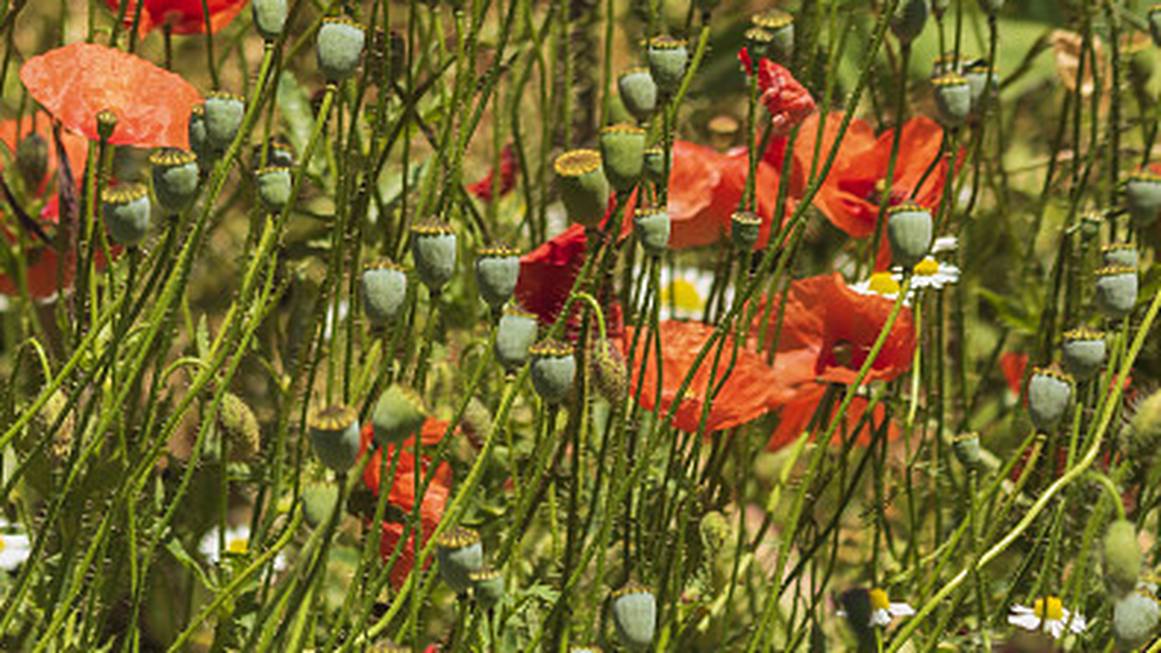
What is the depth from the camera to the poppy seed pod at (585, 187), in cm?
372.3
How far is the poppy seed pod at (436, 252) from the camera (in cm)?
366.2
